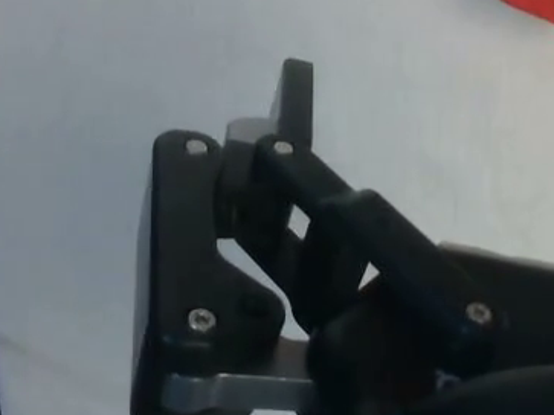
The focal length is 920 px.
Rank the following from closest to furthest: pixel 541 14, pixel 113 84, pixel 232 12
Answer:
pixel 541 14 < pixel 232 12 < pixel 113 84

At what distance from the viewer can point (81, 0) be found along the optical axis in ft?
1.456

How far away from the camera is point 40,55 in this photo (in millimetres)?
463

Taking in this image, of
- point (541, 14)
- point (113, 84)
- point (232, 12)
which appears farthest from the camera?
point (113, 84)

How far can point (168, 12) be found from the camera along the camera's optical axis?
443mm

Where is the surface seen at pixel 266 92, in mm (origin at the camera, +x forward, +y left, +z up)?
(462, 5, 57)

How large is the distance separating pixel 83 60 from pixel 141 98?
0.032 meters

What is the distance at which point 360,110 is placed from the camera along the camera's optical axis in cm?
46.3

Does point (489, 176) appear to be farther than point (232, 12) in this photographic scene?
Yes

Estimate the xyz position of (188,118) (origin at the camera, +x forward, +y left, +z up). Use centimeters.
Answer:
(47.6, 4.4, 4.5)

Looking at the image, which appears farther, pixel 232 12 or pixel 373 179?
pixel 373 179

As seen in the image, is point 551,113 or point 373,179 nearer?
point 551,113

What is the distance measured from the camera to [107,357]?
0.588 metres

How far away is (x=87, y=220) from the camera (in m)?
0.522

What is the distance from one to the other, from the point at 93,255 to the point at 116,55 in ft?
0.428

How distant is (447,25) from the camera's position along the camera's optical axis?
43.2cm

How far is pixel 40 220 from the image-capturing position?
52.6cm

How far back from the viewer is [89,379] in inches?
23.69

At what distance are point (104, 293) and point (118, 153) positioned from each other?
0.102 m

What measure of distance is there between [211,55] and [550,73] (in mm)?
163

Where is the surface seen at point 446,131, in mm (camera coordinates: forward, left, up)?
(466, -86, 38)

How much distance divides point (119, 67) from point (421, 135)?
5.99 inches

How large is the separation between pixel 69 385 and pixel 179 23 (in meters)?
0.272
